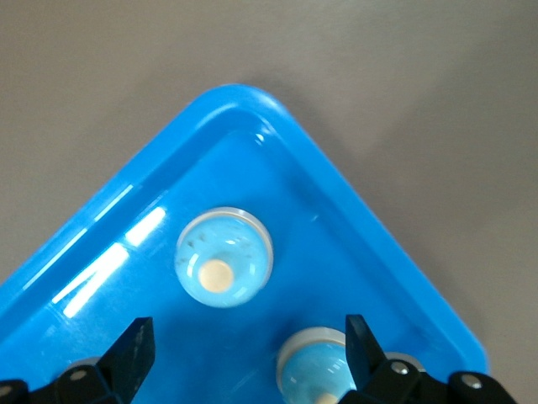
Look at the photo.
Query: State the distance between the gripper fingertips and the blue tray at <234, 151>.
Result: 10.8cm
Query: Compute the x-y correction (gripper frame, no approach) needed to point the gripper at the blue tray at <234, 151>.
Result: 1.3cm left, 8.8cm up
